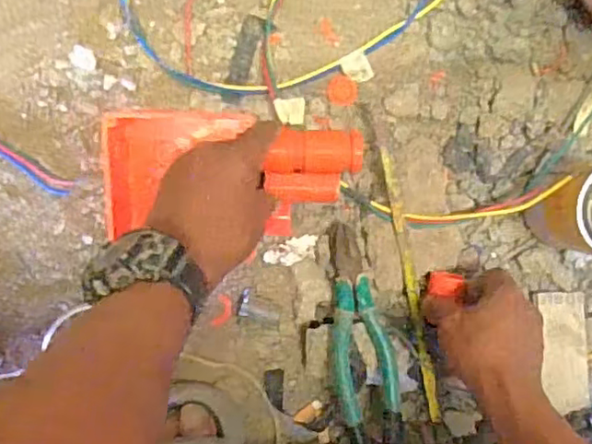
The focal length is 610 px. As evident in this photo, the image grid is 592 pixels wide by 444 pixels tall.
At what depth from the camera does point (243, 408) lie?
576 millimetres

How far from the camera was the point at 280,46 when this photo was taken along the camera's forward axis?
574mm

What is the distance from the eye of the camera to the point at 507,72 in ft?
1.951

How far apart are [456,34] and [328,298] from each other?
0.940 feet

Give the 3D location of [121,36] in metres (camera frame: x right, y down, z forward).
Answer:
(-0.160, -0.170, 0.564)

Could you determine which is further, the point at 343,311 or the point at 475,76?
the point at 475,76

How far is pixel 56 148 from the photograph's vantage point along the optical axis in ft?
1.848

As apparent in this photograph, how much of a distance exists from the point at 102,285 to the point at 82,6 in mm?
320

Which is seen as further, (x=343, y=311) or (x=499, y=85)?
(x=499, y=85)

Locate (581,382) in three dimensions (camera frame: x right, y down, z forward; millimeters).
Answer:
(276, 155, 584)

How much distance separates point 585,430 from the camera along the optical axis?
591mm

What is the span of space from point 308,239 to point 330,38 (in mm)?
194

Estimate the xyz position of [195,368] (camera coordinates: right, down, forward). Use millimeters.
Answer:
(-94, 137, 575)

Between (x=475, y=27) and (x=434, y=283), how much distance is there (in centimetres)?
25.5

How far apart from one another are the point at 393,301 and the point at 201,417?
210mm

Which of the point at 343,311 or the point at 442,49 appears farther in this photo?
the point at 442,49

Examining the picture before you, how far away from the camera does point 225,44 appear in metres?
0.575

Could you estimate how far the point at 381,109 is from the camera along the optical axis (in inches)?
23.10

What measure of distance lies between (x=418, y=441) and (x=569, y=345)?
0.174 m

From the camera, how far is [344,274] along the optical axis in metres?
0.550

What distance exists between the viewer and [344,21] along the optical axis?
59.0 centimetres
